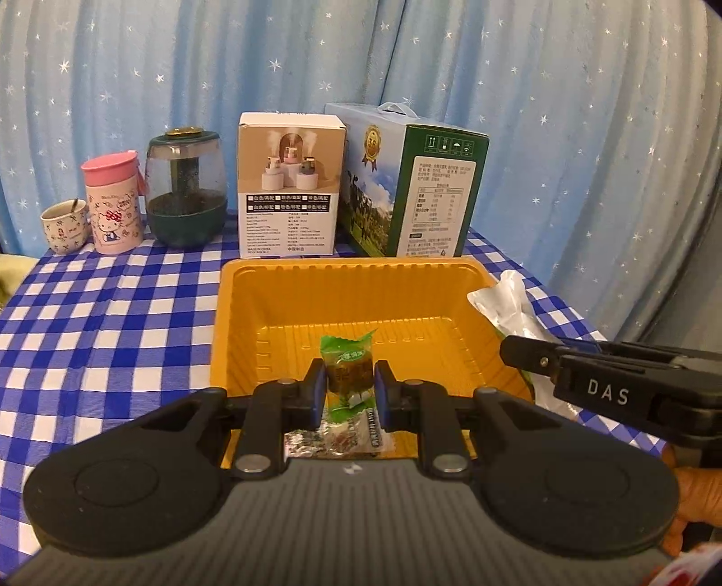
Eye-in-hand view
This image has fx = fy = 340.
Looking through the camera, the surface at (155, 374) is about 26.4 centimeters away.
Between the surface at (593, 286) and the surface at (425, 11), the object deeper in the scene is the surface at (593, 286).
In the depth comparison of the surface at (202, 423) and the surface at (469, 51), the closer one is the surface at (202, 423).
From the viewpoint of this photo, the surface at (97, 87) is 51.0 centimeters away.
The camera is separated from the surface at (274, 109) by 64.4 centimeters.
